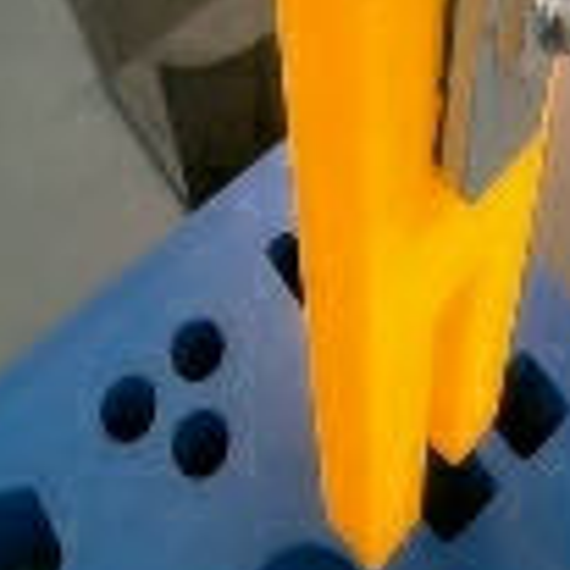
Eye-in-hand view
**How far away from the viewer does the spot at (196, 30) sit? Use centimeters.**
41.9 centimeters

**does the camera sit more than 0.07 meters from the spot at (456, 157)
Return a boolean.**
true

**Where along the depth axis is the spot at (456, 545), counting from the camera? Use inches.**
10.2 inches

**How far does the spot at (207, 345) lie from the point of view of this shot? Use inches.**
12.1 inches

